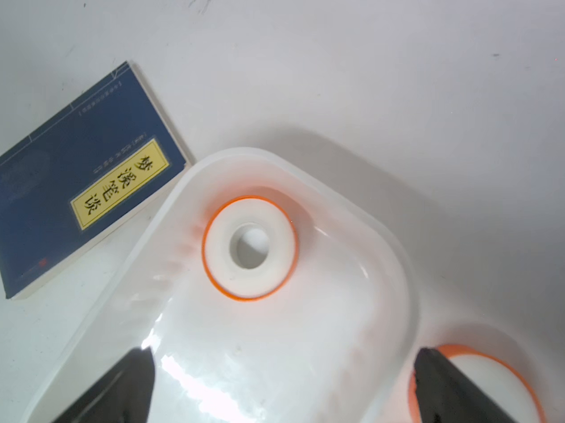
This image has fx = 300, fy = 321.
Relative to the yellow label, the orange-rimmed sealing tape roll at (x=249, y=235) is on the right in the image.
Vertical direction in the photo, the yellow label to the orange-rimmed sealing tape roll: down.
